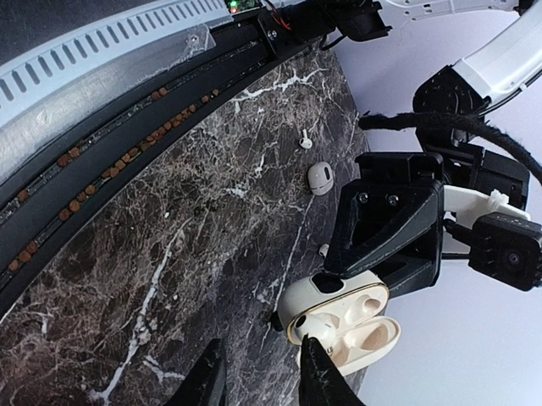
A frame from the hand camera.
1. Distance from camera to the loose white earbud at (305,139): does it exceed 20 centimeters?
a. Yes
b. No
a
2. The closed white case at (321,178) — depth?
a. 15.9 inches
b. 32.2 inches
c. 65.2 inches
a
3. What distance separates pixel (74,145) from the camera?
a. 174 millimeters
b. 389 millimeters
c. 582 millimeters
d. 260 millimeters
a
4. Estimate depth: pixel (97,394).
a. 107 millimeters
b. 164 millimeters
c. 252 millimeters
b
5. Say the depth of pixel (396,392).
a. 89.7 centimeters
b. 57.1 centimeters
b
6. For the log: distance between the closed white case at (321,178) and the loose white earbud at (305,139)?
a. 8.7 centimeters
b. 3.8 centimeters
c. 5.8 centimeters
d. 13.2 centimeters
c
